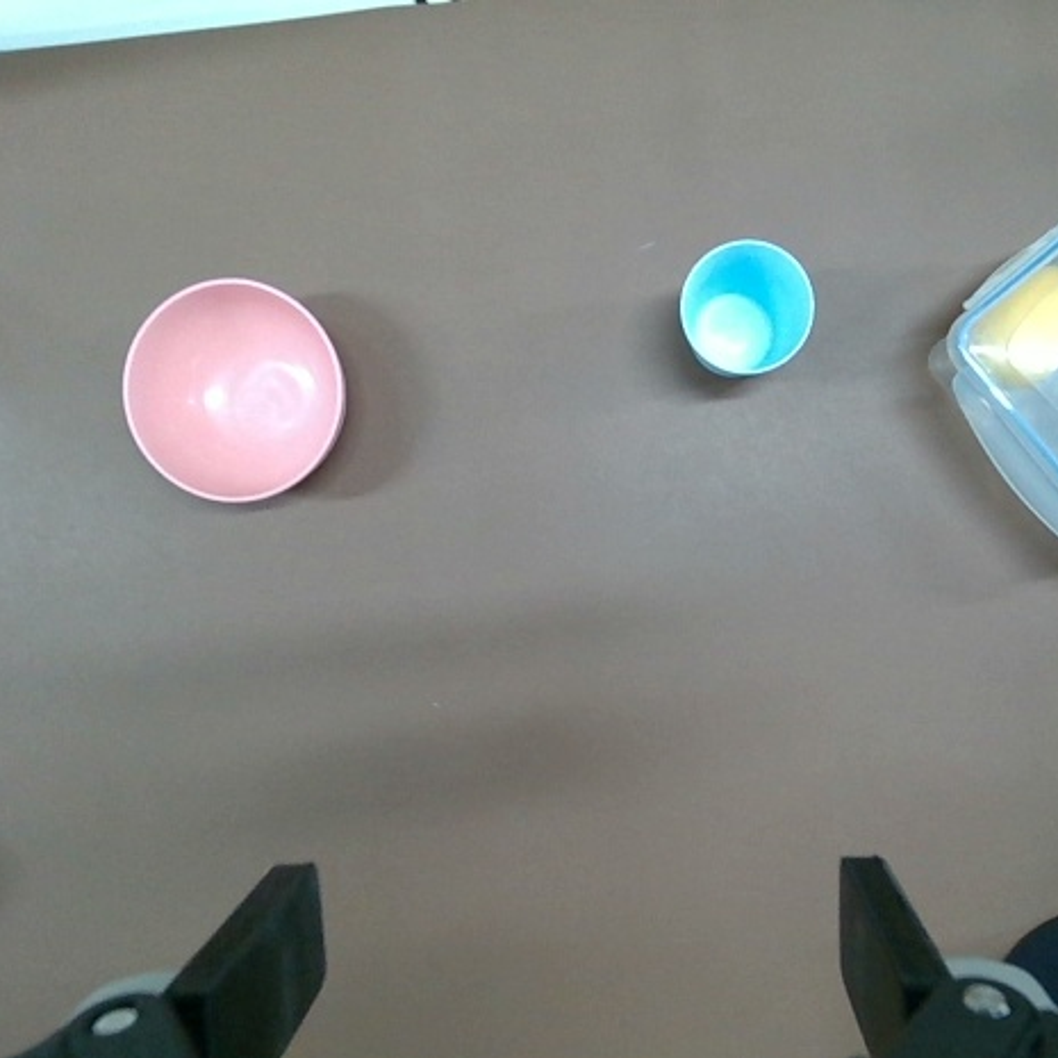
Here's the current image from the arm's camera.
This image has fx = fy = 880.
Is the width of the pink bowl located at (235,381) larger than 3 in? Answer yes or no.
yes
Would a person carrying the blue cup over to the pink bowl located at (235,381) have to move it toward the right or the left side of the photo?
left
